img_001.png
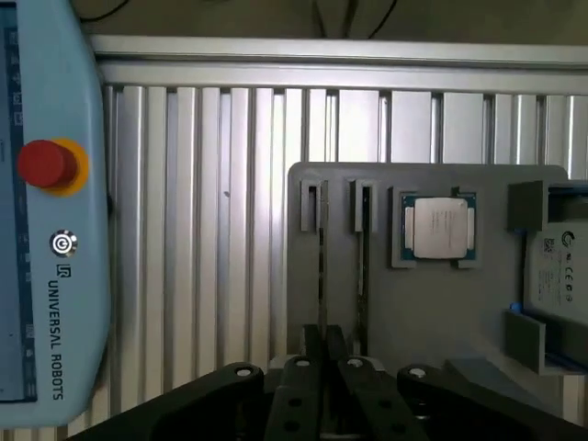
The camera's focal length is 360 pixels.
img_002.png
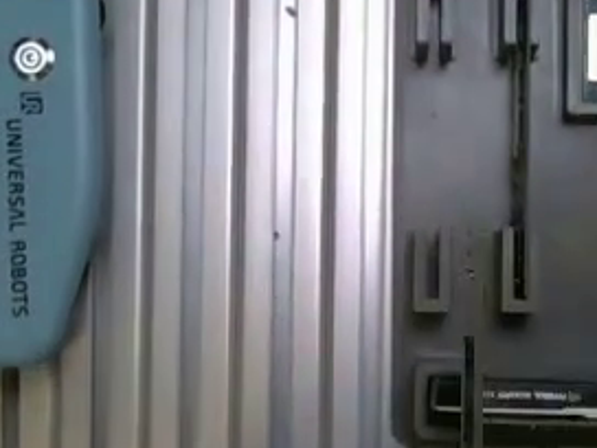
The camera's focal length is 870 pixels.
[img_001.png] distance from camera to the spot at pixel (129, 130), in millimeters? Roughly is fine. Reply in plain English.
Roughly 269 mm from the viewpoint.

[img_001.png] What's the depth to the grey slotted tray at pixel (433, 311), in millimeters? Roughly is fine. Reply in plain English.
The camera is 262 mm from the grey slotted tray at pixel (433, 311).

